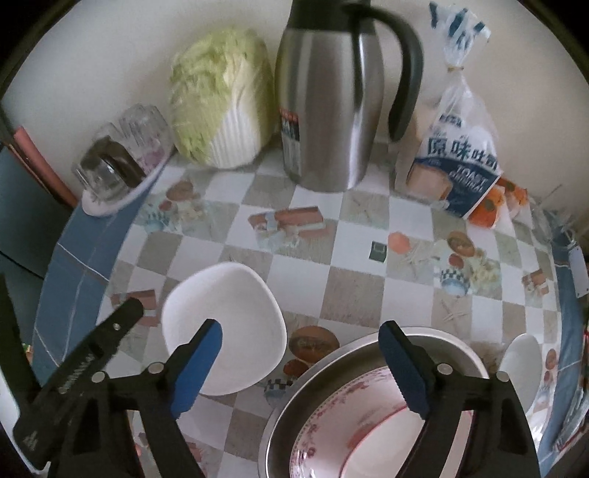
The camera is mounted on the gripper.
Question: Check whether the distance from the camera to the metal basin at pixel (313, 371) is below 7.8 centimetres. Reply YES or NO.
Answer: NO

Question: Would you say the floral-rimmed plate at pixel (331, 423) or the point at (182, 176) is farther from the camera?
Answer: The point at (182, 176) sits farther back.

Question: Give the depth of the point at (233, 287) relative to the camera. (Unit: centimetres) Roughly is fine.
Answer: Looks like 22 centimetres.

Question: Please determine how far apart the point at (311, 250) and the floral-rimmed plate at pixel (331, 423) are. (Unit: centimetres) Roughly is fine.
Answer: 19 centimetres or so.

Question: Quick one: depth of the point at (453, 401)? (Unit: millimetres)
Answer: Roughly 50 millimetres.

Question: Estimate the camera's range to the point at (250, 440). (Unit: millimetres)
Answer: Roughly 183 millimetres from the viewpoint.

